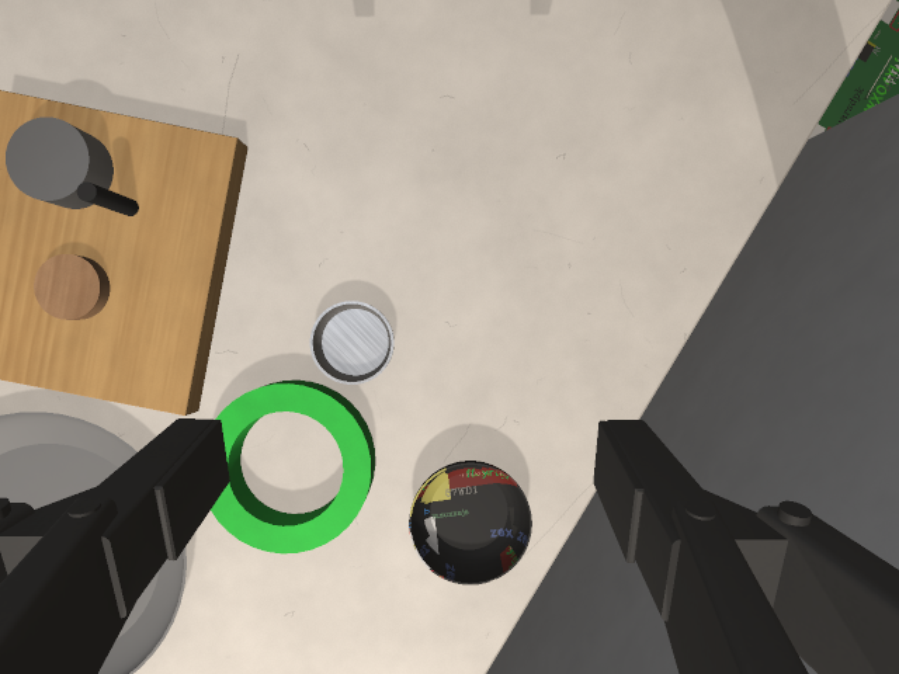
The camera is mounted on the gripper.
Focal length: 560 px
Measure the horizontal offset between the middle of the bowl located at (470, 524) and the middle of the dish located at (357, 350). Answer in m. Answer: 0.142 metres
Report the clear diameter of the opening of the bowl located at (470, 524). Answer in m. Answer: 0.078 metres
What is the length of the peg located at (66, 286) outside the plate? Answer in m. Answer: 0.011 metres
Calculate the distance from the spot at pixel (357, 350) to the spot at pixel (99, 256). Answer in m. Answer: 0.178 metres
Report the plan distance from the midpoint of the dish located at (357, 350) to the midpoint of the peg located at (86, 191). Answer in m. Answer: 0.169 metres
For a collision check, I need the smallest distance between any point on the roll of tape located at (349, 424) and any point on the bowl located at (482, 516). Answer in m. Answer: 0.030 metres
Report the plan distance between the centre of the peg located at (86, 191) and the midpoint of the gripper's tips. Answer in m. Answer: 0.224 metres
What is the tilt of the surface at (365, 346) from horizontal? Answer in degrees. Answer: 0°
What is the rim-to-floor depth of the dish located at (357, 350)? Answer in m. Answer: 0.014 metres
